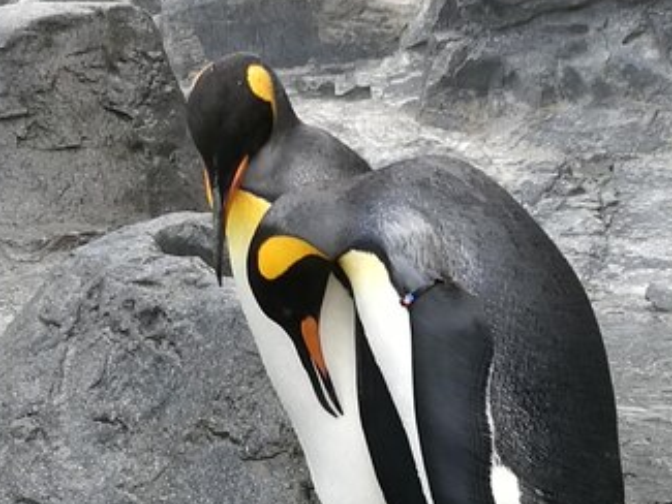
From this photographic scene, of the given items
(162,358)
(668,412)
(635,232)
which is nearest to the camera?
(162,358)

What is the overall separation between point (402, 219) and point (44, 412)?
8.30 ft

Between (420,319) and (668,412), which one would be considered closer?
(420,319)

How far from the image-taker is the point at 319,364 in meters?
5.12

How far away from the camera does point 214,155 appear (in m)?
5.30

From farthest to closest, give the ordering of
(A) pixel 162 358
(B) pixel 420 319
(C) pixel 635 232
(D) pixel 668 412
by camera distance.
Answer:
(C) pixel 635 232 > (D) pixel 668 412 > (A) pixel 162 358 > (B) pixel 420 319

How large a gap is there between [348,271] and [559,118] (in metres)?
8.23

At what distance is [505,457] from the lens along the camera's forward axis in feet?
14.6

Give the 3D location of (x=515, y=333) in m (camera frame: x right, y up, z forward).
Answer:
(0.24, -0.11, 4.56)

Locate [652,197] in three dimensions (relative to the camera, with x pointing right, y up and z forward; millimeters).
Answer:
(1119, 194, 11874)

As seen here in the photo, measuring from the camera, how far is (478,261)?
463 cm

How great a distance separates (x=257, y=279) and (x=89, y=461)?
6.15 feet

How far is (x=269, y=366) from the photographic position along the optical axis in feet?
17.8

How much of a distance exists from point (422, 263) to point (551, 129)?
8410mm

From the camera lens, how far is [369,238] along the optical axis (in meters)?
4.63

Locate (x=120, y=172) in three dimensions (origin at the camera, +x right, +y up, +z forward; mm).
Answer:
(-664, 246, 10402)

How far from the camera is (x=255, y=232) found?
5012mm

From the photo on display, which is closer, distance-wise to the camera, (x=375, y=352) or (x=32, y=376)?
(x=375, y=352)

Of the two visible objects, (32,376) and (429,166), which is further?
(32,376)

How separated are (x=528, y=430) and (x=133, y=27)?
6.12 metres

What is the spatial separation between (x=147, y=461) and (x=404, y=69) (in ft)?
24.7

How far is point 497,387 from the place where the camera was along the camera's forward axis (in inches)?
177

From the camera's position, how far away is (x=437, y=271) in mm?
4522
